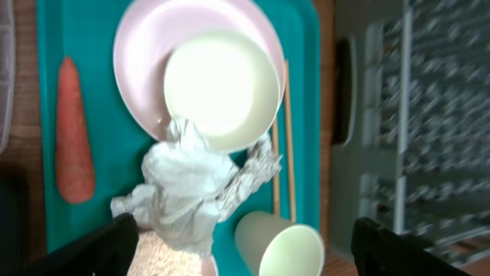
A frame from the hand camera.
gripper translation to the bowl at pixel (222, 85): 26 mm left, 1 mm up and 212 mm forward
